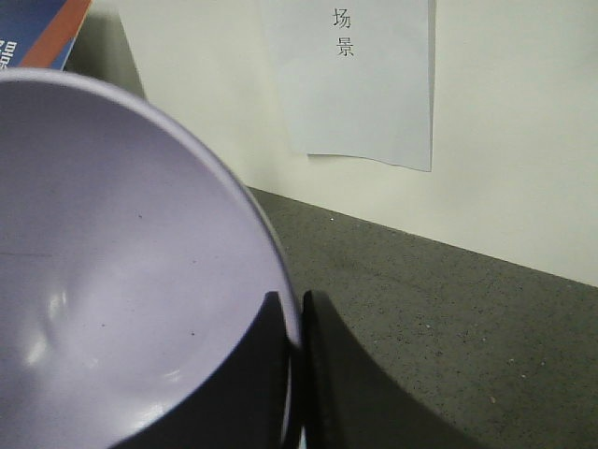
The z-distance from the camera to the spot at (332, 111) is 61.1 cm.
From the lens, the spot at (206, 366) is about 15.3 cm away.
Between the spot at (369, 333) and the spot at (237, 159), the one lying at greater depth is the spot at (237, 159).
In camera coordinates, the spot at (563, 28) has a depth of 40.9 cm.
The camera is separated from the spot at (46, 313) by 15.8 cm.
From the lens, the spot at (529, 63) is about 44.2 cm away.
